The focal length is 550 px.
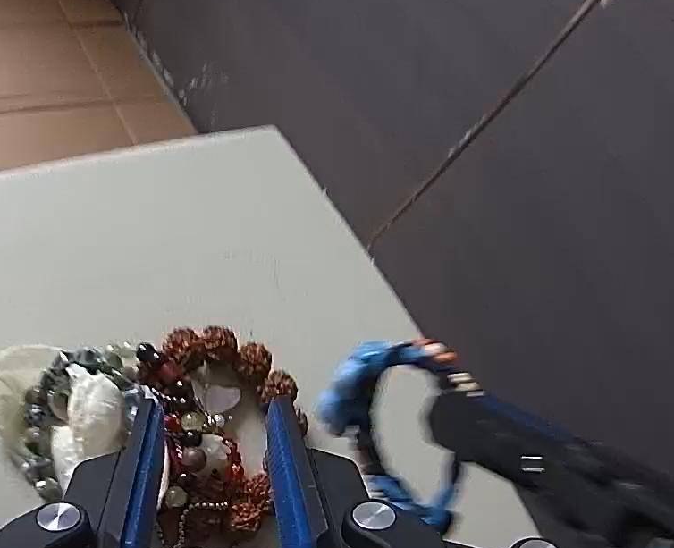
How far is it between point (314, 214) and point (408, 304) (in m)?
0.458

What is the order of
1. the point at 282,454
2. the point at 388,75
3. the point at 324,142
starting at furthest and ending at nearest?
the point at 324,142 → the point at 388,75 → the point at 282,454

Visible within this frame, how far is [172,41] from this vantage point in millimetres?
1001

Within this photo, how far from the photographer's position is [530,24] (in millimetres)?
568

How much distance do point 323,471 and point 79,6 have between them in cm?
128.1

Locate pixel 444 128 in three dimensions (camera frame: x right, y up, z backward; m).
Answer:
(0.143, 0.183, -0.680)

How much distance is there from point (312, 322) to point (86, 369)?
0.132m

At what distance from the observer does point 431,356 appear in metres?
0.187

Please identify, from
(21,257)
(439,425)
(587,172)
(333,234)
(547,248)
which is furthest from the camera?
(547,248)

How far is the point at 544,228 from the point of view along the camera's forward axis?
62.3 cm

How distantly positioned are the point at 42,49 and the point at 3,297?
94.8cm

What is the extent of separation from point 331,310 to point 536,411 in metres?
0.483

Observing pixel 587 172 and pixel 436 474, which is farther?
pixel 587 172

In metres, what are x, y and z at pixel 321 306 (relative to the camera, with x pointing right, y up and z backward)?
(-0.009, -0.018, -0.308)

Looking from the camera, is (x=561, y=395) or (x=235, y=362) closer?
(x=235, y=362)

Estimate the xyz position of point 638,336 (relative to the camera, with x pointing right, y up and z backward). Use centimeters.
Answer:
(35.5, -6.9, -56.7)

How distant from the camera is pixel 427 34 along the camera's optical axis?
658 mm

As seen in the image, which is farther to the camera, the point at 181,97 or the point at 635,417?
the point at 181,97

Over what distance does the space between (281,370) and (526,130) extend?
486 millimetres

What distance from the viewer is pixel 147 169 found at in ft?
0.960

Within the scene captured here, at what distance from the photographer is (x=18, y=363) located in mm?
196

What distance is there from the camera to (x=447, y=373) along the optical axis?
0.600ft

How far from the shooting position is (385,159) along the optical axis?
753mm
